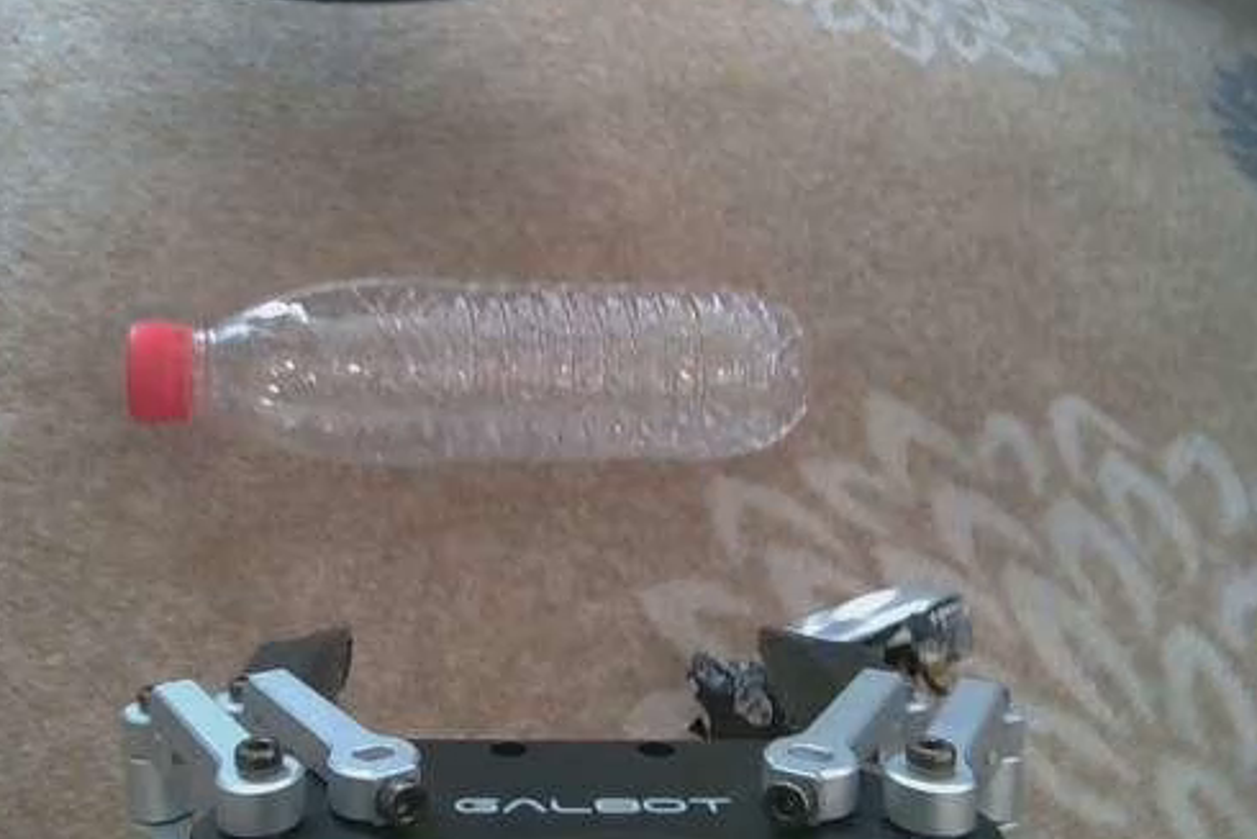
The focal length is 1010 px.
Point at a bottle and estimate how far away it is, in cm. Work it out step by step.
Location: (470, 370)
Edge pixels: (126, 372), (804, 372)
Span in the image = 804 - 126 = 678 px
True span ≈ 22.4 cm
Distance from the camera = focal length · true span / span in the image = 1010 · 22.4 / 678 = 33.4 cm
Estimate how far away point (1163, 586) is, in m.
0.39
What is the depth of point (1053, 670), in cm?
35.2
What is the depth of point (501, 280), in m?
0.43
